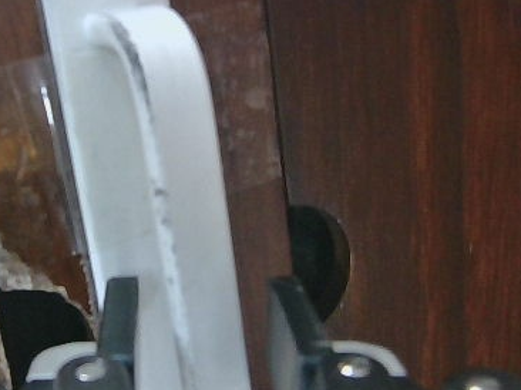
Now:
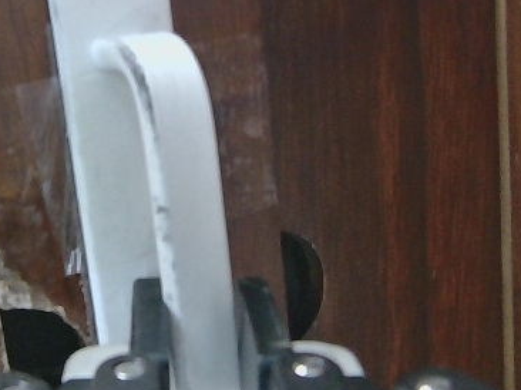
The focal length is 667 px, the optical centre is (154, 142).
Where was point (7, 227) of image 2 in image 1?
[4, 208]
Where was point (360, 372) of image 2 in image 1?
[404, 372]
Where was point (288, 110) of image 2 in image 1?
[309, 72]
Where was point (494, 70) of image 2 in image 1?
out of view
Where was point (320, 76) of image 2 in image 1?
[345, 33]
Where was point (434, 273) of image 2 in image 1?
[471, 248]
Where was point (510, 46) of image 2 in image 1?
out of view
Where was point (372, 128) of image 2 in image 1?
[402, 90]
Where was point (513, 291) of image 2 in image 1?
out of view
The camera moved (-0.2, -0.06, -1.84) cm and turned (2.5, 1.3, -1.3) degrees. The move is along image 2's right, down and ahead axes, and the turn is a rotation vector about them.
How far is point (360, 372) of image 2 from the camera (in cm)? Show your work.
Same point in image 1: (404, 372)
Lens distortion: small
With the camera's turn undone = (404, 372) rotated by (-2.5, -1.3, 1.3) degrees = (385, 409)
Shift in y = 409 − 372 = 37 px
Pixels from centre = 409 − 142 = 267 px
Depth = (focal length × move down − pixels from centre × move ahead) / shift = (667 × (-0.06) − 267 × (-1.84)) / 37 = (-40.02 − (-491.28)) / 37 = 451.26 / 37 = 12.2 cm
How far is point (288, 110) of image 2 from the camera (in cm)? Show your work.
Same point in image 1: (309, 72)
Lens distortion: small
With the camera's turn undone = (309, 72) rotated by (-2.5, -1.3, 1.3) degrees = (294, 105)
Shift in x = 294 − 288 = 6 px, too small to triangulate
Estimated depth ≈ 20.1 cm
